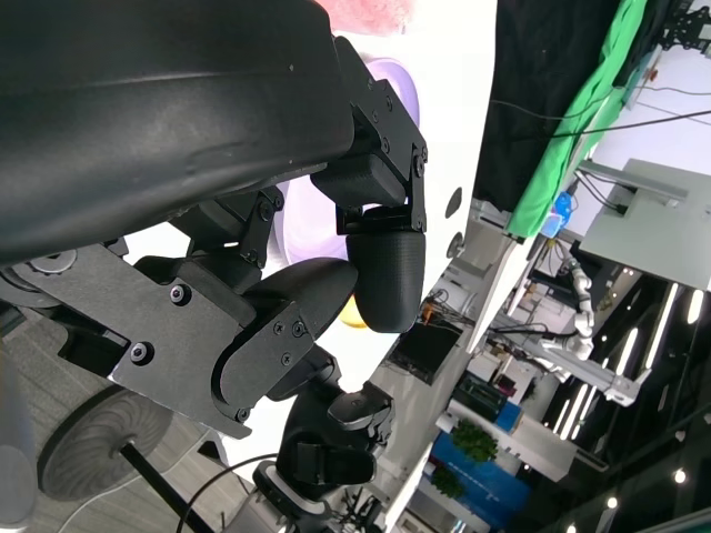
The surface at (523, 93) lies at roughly 35.5 in from the camera.
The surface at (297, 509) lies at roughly 14.4 in from the camera.
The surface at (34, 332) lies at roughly 38.1 in from the camera.
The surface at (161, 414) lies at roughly 54.8 in from the camera.
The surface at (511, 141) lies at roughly 39.0 in from the camera.
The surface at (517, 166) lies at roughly 40.5 in from the camera.
